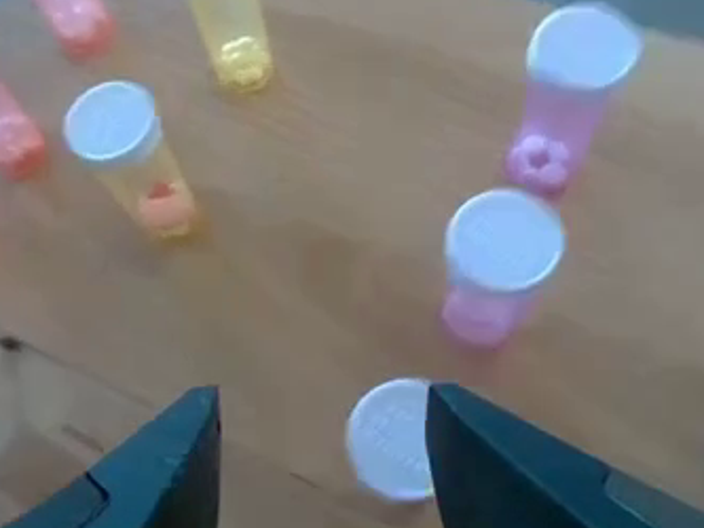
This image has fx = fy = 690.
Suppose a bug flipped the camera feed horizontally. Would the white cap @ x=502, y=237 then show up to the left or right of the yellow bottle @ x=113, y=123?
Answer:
left
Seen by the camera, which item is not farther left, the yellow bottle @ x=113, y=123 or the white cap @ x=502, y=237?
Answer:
the white cap
